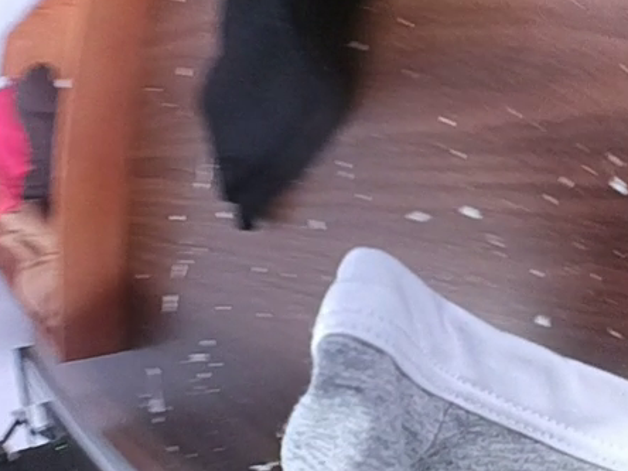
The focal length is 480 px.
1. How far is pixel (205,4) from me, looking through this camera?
24.1 cm
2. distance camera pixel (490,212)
13.9 cm
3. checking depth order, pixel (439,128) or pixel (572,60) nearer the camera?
pixel (572,60)
